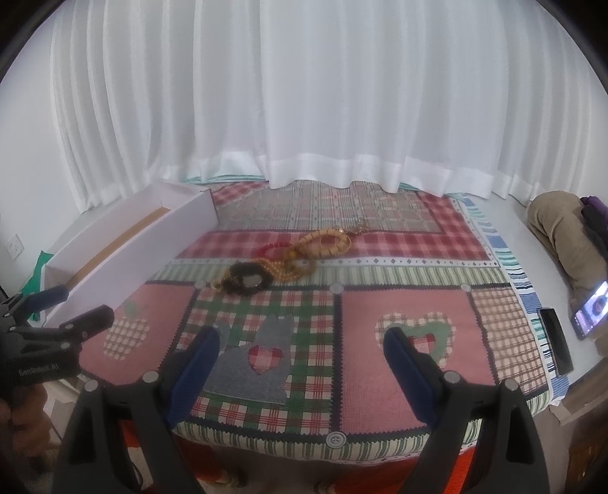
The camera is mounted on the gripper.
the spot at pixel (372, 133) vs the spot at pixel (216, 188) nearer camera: the spot at pixel (372, 133)
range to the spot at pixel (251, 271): 414 millimetres
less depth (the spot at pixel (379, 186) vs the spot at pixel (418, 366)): the spot at pixel (418, 366)
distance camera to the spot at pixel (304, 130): 593 millimetres
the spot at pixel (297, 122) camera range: 574 millimetres
